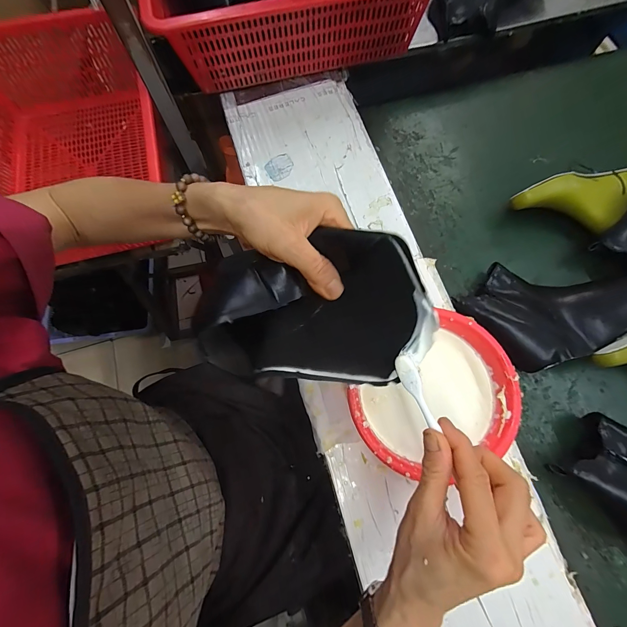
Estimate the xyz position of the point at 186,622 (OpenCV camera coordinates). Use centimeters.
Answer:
(-9.1, 22.3, 23.3)

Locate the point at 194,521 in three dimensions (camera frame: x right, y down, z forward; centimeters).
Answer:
(-10.2, 18.1, 27.8)

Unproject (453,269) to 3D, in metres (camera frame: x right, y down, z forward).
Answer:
(0.237, -0.075, 0.513)

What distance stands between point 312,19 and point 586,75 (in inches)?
24.46

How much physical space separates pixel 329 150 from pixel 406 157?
0.156 metres

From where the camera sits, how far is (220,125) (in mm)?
1054

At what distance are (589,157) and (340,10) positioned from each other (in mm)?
534

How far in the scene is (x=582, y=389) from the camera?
0.452 meters

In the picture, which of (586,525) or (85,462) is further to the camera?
(586,525)

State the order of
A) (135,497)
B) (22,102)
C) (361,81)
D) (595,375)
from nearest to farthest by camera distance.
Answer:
(135,497), (595,375), (22,102), (361,81)

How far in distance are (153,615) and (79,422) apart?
0.429ft

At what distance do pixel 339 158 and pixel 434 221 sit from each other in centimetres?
20.1

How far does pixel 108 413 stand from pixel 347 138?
0.536m

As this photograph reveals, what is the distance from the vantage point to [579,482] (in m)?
0.385

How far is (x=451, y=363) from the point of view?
0.402 m

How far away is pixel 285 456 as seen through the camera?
0.463 m

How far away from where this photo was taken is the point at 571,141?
0.589 meters

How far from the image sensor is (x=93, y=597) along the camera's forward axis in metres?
0.173

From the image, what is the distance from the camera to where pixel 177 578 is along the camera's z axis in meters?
0.241

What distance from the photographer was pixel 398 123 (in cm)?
60.2

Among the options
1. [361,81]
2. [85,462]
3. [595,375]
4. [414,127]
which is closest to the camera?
[85,462]

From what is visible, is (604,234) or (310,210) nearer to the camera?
(310,210)
